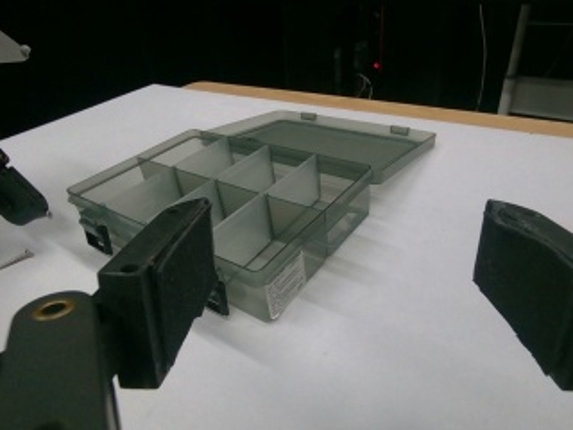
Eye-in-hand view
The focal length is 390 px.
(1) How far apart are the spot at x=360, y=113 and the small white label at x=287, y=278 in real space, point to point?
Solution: about 0.332 meters
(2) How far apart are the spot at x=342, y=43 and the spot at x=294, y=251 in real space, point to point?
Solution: about 1.800 meters
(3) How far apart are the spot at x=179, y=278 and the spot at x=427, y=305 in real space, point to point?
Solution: about 0.178 meters
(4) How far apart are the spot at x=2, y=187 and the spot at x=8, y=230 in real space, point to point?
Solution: about 0.070 meters
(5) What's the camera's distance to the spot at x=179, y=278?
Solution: about 0.082 meters
